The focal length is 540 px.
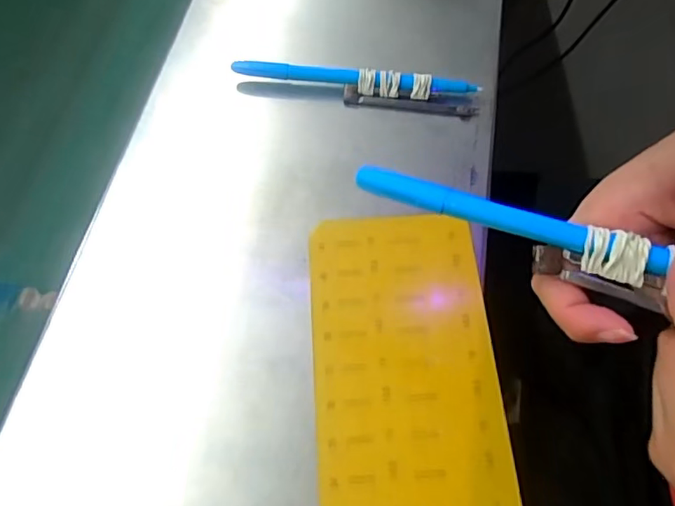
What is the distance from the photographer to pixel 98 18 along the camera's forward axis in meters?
0.440

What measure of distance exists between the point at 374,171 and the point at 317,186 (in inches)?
4.86

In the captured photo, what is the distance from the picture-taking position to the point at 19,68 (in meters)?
0.427

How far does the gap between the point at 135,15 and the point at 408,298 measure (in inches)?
13.12

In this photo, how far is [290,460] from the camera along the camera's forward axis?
0.283 meters

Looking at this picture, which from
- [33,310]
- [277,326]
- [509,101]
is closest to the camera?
[277,326]

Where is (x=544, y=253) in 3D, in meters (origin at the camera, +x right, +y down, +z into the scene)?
(0.080, 0.000, 0.207)

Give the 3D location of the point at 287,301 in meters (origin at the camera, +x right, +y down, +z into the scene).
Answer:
(-0.028, 0.026, 0.313)

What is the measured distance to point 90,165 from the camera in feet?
1.489

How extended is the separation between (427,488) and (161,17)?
0.403m

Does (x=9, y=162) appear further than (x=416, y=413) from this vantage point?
Yes

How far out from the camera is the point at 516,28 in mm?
589

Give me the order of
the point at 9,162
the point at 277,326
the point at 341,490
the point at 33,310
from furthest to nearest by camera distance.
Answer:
the point at 9,162 → the point at 33,310 → the point at 277,326 → the point at 341,490

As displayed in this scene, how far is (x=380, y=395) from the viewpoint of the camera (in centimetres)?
29.4

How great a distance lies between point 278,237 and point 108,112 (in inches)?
8.96

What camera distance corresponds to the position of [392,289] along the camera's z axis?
12.46 inches

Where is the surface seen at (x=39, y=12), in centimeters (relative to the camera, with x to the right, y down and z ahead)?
(-23.7, -19.2, 42.8)

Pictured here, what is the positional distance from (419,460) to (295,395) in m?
0.071

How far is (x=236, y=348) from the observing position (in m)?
0.300

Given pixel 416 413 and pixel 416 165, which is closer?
pixel 416 413

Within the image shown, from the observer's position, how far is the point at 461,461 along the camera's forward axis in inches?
11.05

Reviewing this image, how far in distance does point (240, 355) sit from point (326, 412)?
5.5 centimetres
